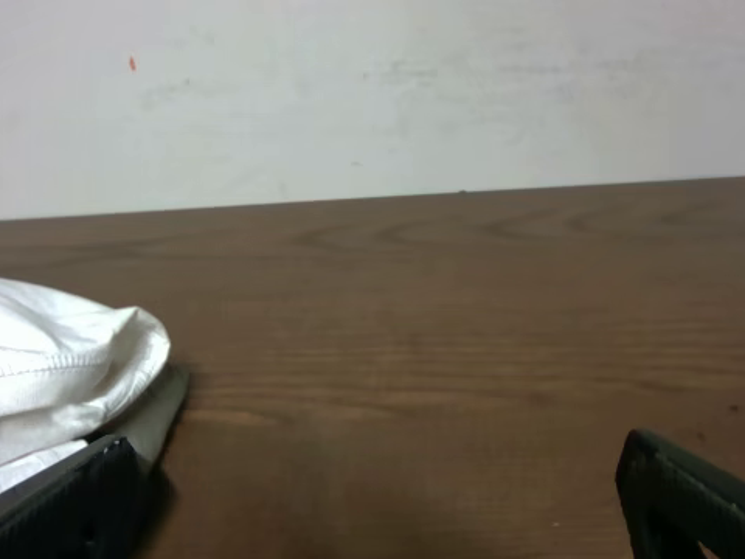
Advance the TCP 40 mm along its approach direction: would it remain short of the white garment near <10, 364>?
Yes.

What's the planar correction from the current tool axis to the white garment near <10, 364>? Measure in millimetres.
149 mm to the left; 52 mm down.

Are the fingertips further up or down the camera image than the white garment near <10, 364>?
Down.

